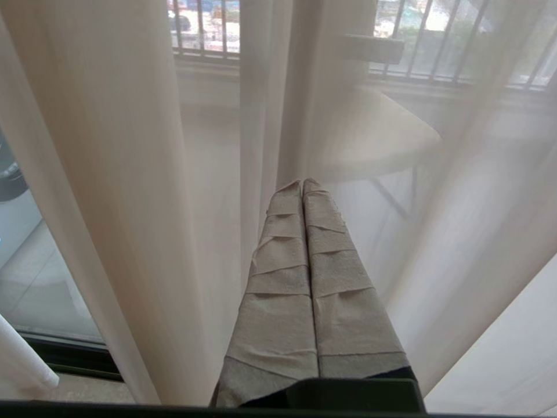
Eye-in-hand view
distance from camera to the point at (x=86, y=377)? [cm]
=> 103.7 cm
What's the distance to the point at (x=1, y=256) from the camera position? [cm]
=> 124.1 cm
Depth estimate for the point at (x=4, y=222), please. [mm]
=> 1222 mm
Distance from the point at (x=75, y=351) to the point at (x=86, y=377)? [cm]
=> 7.8 cm
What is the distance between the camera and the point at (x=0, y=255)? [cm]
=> 123.5 cm
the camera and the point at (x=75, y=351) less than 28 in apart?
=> no
